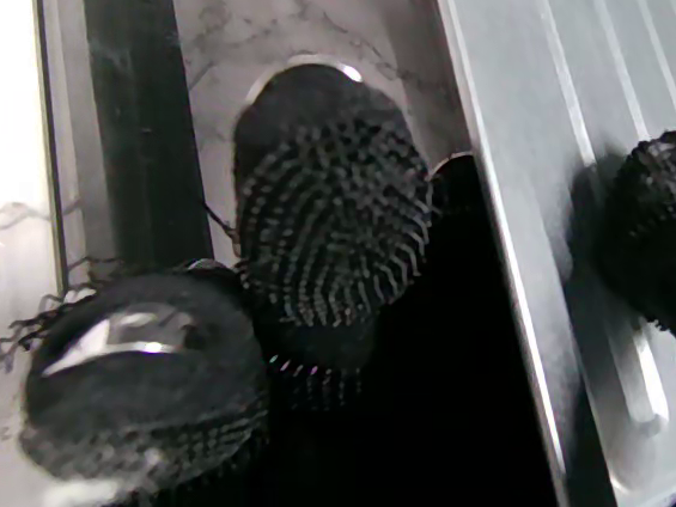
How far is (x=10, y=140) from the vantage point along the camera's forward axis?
14.7cm

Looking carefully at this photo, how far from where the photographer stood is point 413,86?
0.24 m

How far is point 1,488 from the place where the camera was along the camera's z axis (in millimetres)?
129

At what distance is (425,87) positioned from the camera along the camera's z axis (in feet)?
0.79

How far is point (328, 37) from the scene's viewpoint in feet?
0.70

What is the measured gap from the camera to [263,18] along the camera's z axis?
199 millimetres

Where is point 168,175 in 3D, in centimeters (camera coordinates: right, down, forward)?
(-3.1, -1.5, 13.6)

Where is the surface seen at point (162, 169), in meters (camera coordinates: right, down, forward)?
(-0.032, -0.017, 0.136)

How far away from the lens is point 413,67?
240 mm

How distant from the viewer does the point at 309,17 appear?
21.2cm

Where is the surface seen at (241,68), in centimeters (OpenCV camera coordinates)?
(-2.6, -5.1, 18.8)

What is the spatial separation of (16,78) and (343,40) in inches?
4.00

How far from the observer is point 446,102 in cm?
24.7
